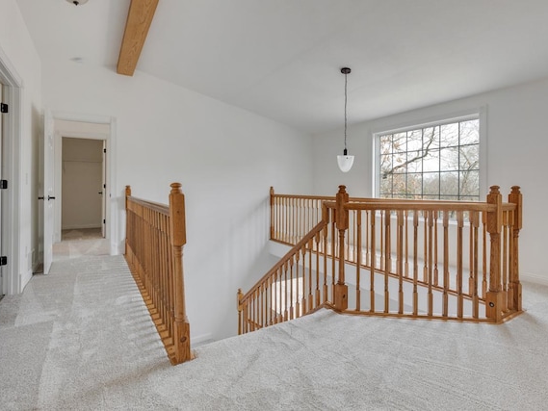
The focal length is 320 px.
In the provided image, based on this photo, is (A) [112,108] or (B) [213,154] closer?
(A) [112,108]

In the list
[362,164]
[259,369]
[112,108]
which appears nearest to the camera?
[259,369]

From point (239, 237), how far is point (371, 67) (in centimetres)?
365

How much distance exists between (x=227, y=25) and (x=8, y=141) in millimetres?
2419

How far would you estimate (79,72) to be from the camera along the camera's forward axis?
4.57m

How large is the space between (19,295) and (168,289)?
192 cm

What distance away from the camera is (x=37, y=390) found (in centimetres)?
159

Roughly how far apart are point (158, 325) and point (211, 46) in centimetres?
324

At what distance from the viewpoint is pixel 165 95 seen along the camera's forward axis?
5.22 meters

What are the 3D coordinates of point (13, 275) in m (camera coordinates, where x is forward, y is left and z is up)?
(2.99, 2.41, -0.65)

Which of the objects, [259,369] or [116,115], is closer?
[259,369]

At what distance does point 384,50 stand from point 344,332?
9.43 ft

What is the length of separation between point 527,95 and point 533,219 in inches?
56.0

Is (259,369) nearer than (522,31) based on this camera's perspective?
Yes

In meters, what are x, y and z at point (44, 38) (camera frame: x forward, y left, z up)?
(3.97, 2.81, 2.05)

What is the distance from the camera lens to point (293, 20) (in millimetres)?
3158

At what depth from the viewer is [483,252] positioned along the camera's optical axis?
2.41 metres

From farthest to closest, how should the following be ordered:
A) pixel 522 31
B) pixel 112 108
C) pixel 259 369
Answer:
pixel 112 108 > pixel 522 31 > pixel 259 369

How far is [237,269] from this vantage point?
19.6ft

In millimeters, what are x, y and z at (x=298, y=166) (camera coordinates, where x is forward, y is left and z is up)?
(6781, -520, 846)

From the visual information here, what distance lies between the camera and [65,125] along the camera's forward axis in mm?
5915

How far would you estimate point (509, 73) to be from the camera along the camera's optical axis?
3401mm

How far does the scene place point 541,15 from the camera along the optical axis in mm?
2527
